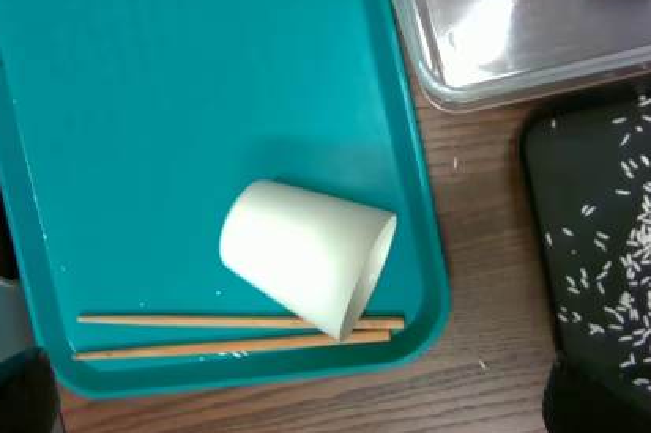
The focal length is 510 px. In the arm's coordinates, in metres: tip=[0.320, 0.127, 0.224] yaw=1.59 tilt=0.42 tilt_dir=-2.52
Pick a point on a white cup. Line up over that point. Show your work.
White cup: at (305, 244)
Where the gripper would land: (389, 219)
Error right in the picture: about -0.041 m
Error up in the picture: about -0.009 m
Picture right, in the arm's axes = (cos(yaw), sin(yaw)) = (cos(1.59), sin(1.59)) = (-0.019, 1.000)
Picture up, in the arm's axes = (-sin(yaw), cos(yaw)) = (-1.000, -0.019)
Move = error right * picture right + error up * picture up = -0.041 * (-0.019, 1.000) + (-0.009) * (-1.000, -0.019) = (0.010, -0.041) m
Target = tip + move = (0.320, 0.127) + (0.010, -0.041) = (0.330, 0.086) m
Length of the move = sqrt(0.010^2 + (-0.041)^2) = 0.042 m
Lined up before the move (within 0.02 m)? 0.042 >= 0.02, so no
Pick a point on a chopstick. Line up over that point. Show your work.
Chopstick: at (256, 342)
Where the gripper would land: (389, 219)
Error right in the picture: about -0.089 m
Error up in the picture: about -0.090 m
Picture right, in the arm's axes = (cos(yaw), sin(yaw)) = (cos(1.59), sin(1.59)) = (-0.019, 1.000)
Picture up, in the arm's axes = (-sin(yaw), cos(yaw)) = (-1.000, -0.019)
Move = error right * picture right + error up * picture up = -0.089 * (-0.019, 1.000) + (-0.090) * (-1.000, -0.019) = (0.092, -0.087) m
Target = tip + move = (0.320, 0.127) + (0.092, -0.087) = (0.412, 0.040) m
Length of the move = sqrt(0.092^2 + (-0.087)^2) = 0.127 m
Lined up before the move (within 0.02 m)? 0.127 >= 0.02, so no
